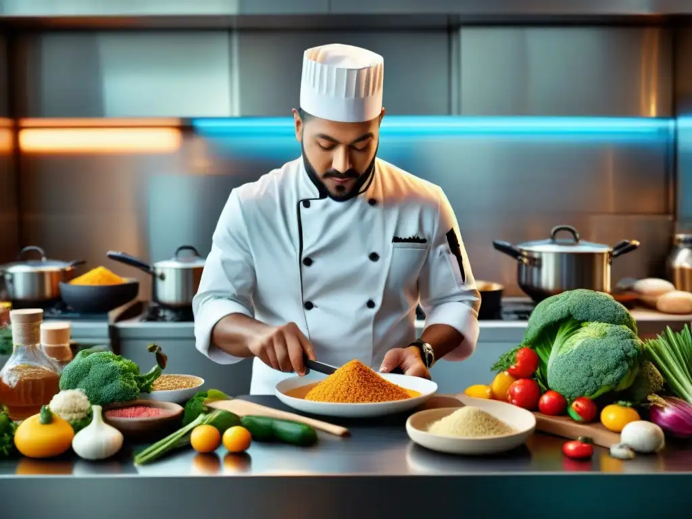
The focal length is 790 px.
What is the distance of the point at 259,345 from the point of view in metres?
1.77

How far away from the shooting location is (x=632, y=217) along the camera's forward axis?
392 centimetres

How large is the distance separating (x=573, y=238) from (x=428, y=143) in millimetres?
869

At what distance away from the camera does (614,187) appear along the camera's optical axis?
3.92 m

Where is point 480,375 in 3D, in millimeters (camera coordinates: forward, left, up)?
(3254, -550, -475)

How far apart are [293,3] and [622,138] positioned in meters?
1.73

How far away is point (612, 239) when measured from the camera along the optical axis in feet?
12.9

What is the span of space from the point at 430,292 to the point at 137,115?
198 cm

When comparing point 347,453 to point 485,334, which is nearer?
point 347,453

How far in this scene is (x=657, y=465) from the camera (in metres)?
1.30

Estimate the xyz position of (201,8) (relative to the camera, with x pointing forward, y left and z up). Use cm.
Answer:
(340, 62, 108)

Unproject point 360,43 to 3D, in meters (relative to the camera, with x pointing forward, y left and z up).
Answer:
(3.63, -0.07, 0.99)

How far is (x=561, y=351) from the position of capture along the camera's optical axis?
5.11ft

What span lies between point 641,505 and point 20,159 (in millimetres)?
3519

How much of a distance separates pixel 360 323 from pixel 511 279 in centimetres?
190

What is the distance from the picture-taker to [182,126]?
390 cm

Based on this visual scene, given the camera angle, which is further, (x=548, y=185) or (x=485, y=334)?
(x=548, y=185)

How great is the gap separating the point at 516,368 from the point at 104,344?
6.63ft

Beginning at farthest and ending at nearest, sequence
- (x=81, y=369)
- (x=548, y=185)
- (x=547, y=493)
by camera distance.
(x=548, y=185), (x=81, y=369), (x=547, y=493)

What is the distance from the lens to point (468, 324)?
7.10 ft

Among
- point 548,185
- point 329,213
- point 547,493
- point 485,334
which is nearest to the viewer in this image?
point 547,493

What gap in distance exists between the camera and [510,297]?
394cm

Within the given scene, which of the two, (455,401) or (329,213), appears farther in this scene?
(329,213)
